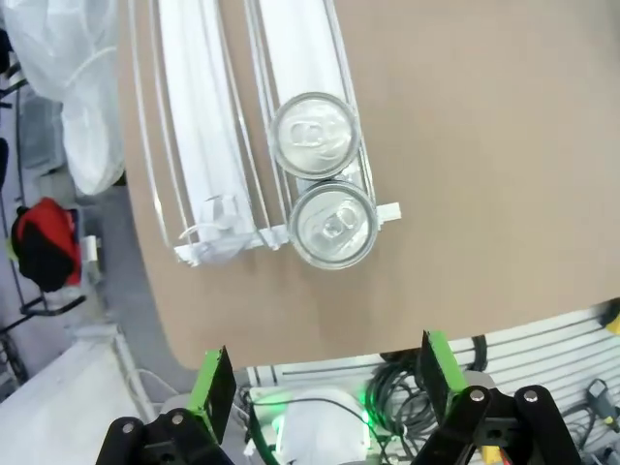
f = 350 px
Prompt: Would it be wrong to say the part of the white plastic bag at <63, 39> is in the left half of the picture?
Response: no

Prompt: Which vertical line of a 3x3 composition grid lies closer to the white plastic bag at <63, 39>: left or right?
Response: left

